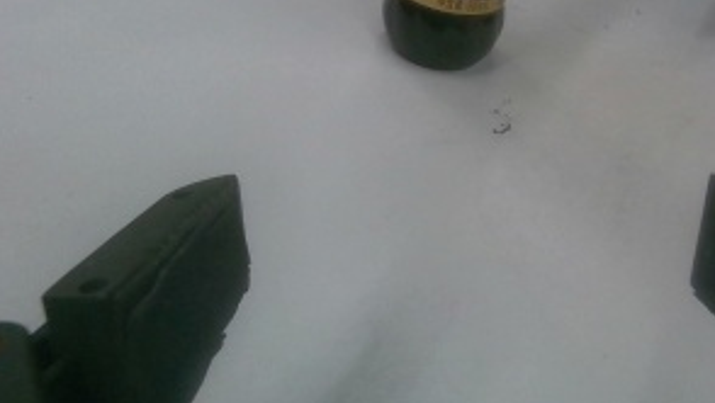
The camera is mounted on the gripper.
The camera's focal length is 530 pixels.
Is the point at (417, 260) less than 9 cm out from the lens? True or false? False.
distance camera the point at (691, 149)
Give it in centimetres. I'd estimate 25.4 cm.
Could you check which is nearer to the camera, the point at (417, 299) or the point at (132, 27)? The point at (417, 299) is closer.
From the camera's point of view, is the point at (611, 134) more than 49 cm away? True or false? False.
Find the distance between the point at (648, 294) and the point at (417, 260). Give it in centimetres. Approximately 8.9 cm.
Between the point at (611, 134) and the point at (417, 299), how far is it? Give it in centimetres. Approximately 14.8 cm.
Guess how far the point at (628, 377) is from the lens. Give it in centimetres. Estimated at 16.7 cm.
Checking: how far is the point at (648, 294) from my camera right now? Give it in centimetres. 19.0 cm or so.
